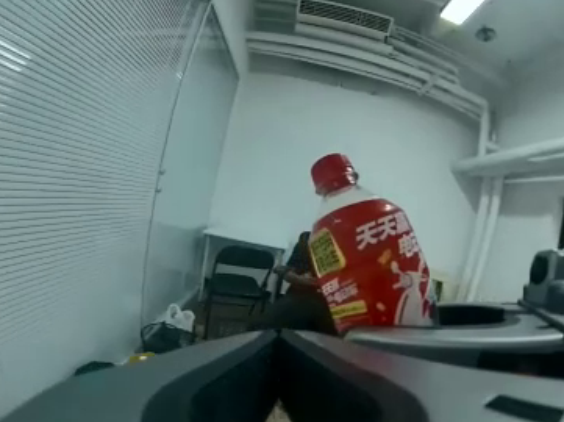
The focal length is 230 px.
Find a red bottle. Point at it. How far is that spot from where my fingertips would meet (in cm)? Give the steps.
Where the fingertips would meet: pixel (291, 326), depth: about 11.0 cm
Red bottle: pixel (371, 264), depth: about 10.9 cm
Forward = object depth - fingertip depth = 10.9 - 11.0 = -0.1 cm
Right of the fingertips: about 3.9 cm
Down from the fingertips: about -3.1 cm
Straight-line distance = sqrt(forward^2 + right^2 + down^2) = sqrt((-0.1)^2 + 3.9^2 + (-3.1)^2) = 5.0 cm
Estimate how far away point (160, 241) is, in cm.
135.6
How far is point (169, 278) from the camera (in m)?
1.58
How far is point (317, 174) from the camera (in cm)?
15.2
